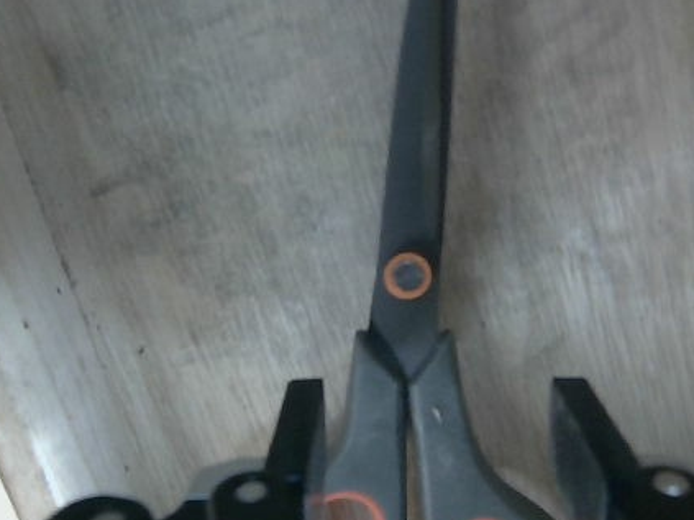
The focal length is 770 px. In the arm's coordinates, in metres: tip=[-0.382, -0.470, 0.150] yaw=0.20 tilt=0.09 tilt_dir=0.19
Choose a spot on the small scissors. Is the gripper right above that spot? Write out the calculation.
Small scissors: at (402, 368)
Going straight down, the gripper lands at: (437, 402)
Offset right in the picture ≈ -0.007 m
Offset up in the picture ≈ 0.009 m
Picture right, in the arm's axes = (cos(yaw), sin(yaw)) = (cos(0.20), sin(0.20)) = (0.980, 0.199)
Picture up, in the arm's axes = (-sin(yaw), cos(yaw)) = (-0.199, 0.980)
Move = offset right × picture right + offset up × picture up = -0.007 × (0.980, 0.199) + 0.009 × (-0.199, 0.980) = (-0.009, 0.007) m
Target = tip + move = (-0.382, -0.470) + (-0.009, 0.007) = (-0.391, -0.463) m
Length of the move = √((-0.009)² + 0.007²) = 0.011 m
Lined up (within 0.02 m)? 0.011 < 0.02, so yes
